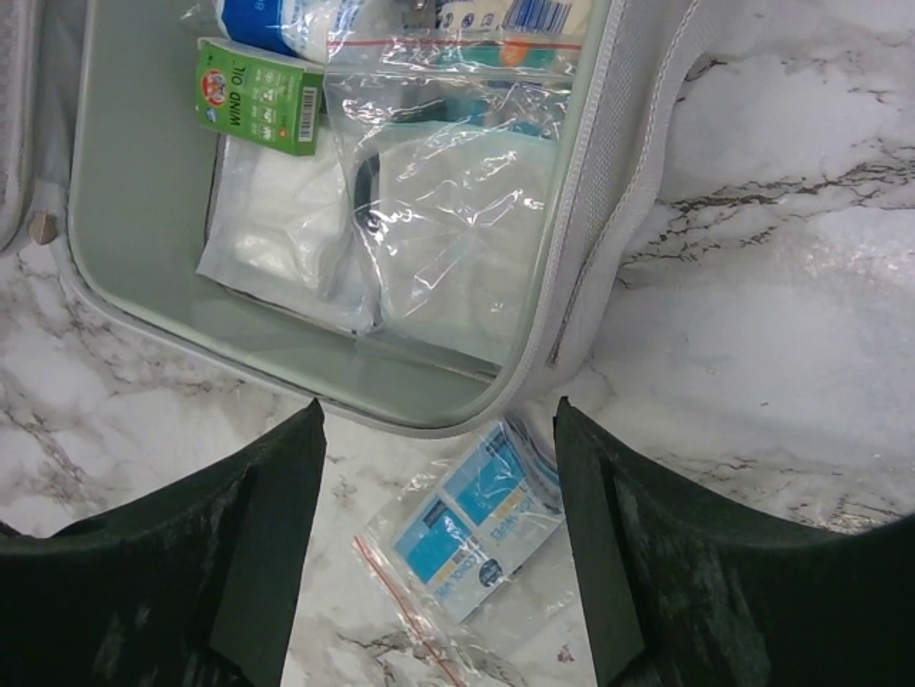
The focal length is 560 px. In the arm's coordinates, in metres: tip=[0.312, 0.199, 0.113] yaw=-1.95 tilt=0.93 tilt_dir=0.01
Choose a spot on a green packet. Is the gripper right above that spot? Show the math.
Green packet: at (259, 96)
Where the gripper would land: (466, 412)
Gap right in the image ≈ -0.112 m
Gap up in the image ≈ 0.124 m
Image right, in the arm's axes = (cos(yaw), sin(yaw)) = (cos(-1.95), sin(-1.95)) = (-0.370, -0.929)
Image up, in the arm's axes = (-sin(yaw), cos(yaw)) = (0.929, -0.370)
Move = gap right × image right + gap up × image up = -0.112 × (-0.370, -0.929) + 0.124 × (0.929, -0.370) = (0.157, 0.058) m
Goal = tip + move = (0.312, 0.199) + (0.157, 0.058) = (0.469, 0.257) m
Distance to move = √(0.157² + 0.058²) = 0.167 m
Lined up (within 0.02 m)? 0.167 ≥ 0.02, so no
